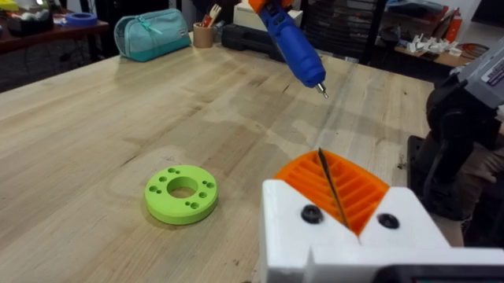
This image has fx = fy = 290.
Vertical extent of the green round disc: 2.1cm
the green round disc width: 8.5cm
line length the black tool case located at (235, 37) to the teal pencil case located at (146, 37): 26.6cm
